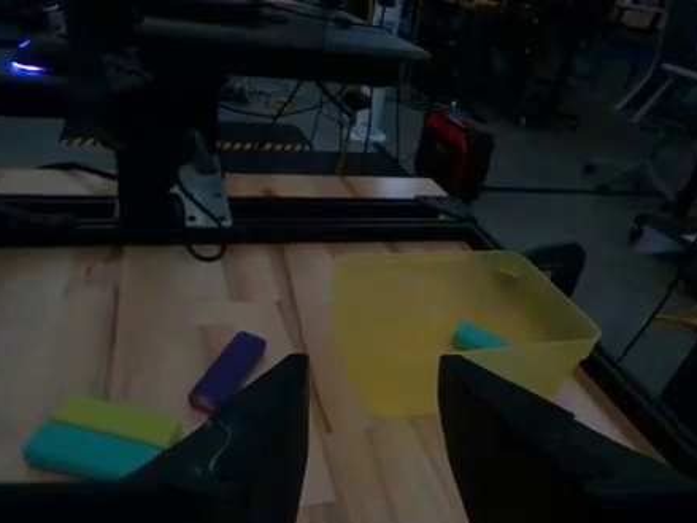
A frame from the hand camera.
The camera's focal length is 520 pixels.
Question: Looking through the wrist camera, on which side of the gripper would you not find the yellow-green block at (119,420): right or left?
Answer: Right.

Question: Which side of the gripper, left or right, faces away from the yellow-green block at (119,420) in the camera image?
Answer: Right.

